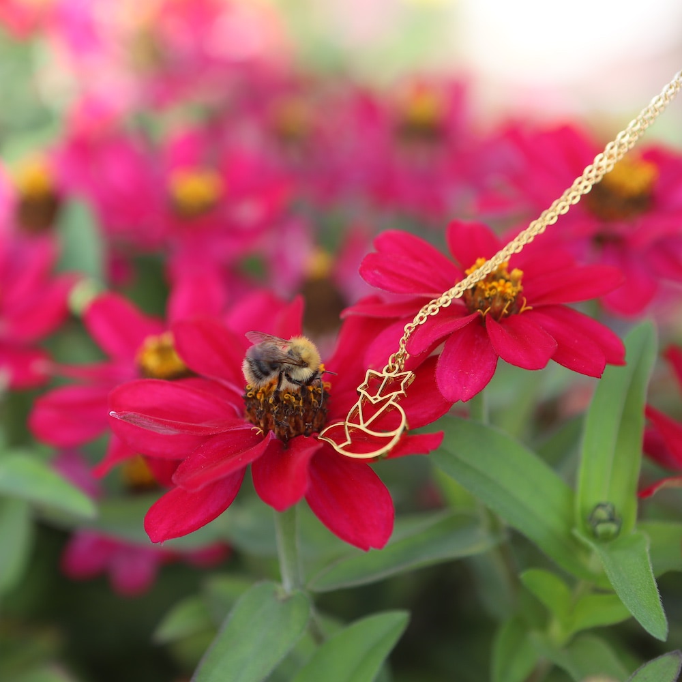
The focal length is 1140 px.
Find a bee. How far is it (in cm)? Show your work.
Position in the image: (281, 361)
Edges: (244, 358), (333, 372)
Apparent size = sqrt((333 - 244)**2 + (372 - 358)**2) = 90 px
True size ~ 1.4 cm
Distance = focal length * true size / apparent size = 1140 * 1.4 / 90 = 17.7 cm
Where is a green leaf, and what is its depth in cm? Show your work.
Position in the image: (614, 442)
Edges: (596, 537), (639, 326)
Apparent size = sqrt((639 - 596)**2 + (537 - 326)**2) = 215 px
True size ~ 3.6 cm
Distance = focal length * true size / apparent size = 1140 * 3.6 / 215 = 19.1 cm
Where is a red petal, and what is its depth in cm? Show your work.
Position in the image: (221, 457)
Edges: (174, 481), (271, 431)
Apparent size = sqrt((271 - 174)**2 + (481 - 431)**2) = 109 px
True size ~ 1.6 cm
Distance = focal length * true size / apparent size = 1140 * 1.6 / 109 = 16.7 cm
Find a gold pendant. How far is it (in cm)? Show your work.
Position in the image: (368, 413)
Edges: (344, 455), (403, 372)
Apparent size = sqrt((403 - 344)**2 + (455 - 372)**2) = 102 px
True size ~ 1.5 cm
Distance = focal length * true size / apparent size = 1140 * 1.5 / 102 = 16.8 cm
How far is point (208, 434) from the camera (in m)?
0.17
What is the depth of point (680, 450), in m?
0.19
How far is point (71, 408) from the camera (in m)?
0.23
